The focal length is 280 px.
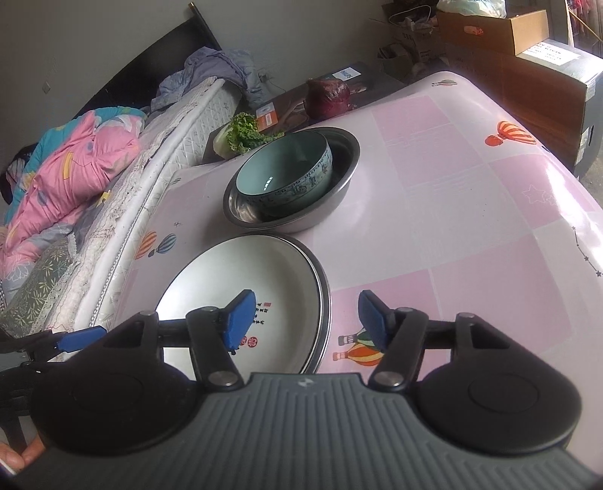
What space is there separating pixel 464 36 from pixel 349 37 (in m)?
1.038

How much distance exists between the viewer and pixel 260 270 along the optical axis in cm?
25.9

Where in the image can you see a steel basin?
(339, 196)

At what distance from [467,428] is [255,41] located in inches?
75.48

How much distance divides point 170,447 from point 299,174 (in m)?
0.329

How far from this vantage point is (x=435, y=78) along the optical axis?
44.2 centimetres

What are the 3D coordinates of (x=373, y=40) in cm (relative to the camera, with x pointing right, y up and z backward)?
(43.9, 121.8, -147.7)

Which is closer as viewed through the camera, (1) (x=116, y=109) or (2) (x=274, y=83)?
(1) (x=116, y=109)

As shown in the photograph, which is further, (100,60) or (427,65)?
(100,60)

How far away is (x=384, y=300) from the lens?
219 mm

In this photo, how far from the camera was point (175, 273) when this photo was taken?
36.1cm

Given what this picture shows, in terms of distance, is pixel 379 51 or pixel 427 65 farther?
pixel 379 51

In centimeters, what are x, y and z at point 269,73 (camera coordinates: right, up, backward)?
(-23.6, 102.9, -163.4)

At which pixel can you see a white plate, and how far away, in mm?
(264, 271), 257 mm

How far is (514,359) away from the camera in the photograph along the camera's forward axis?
0.053m

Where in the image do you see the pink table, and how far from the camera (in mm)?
[452,226], 233 mm

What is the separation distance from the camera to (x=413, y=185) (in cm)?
28.6

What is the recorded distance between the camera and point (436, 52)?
1.178 metres

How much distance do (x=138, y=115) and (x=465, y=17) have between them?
146.4 cm

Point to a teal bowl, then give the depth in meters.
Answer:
(279, 170), 0.353 meters

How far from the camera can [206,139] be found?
3.456ft
